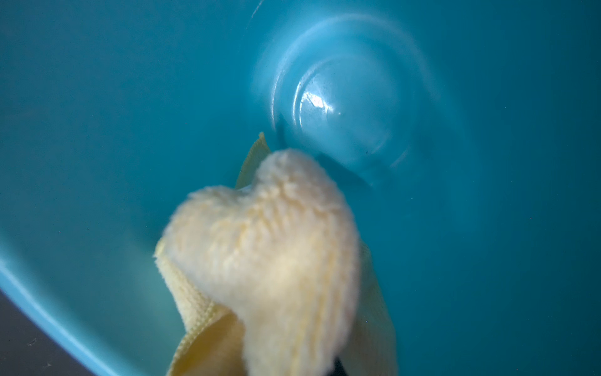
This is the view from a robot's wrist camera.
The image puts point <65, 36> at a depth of six centimetres.
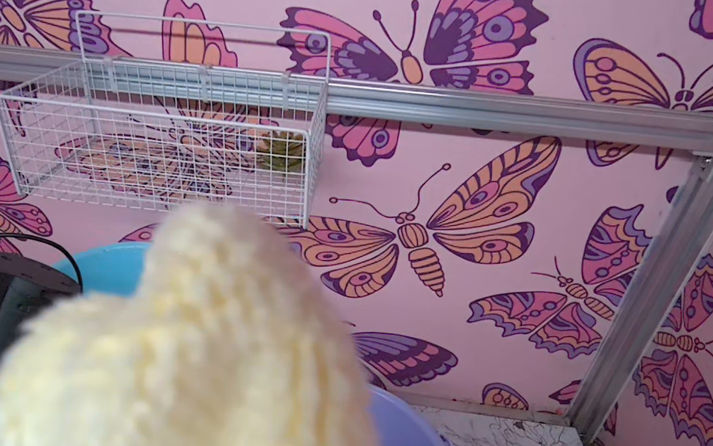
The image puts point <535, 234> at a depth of sixty-three centimetres.
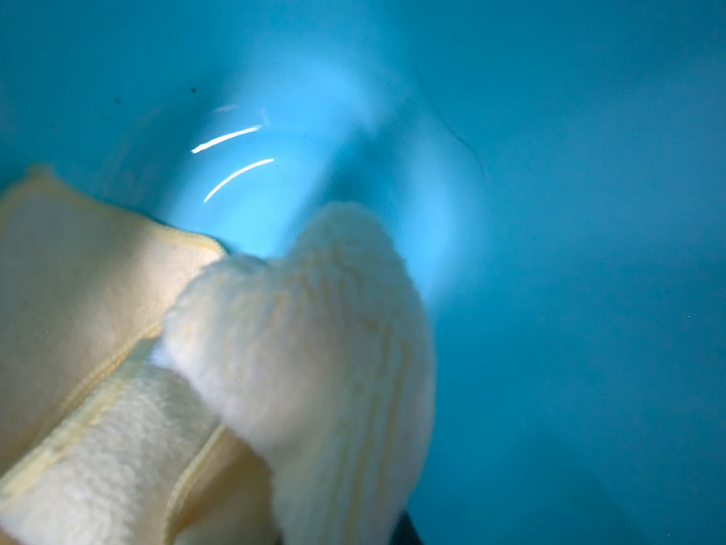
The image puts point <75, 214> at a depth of ten centimetres.
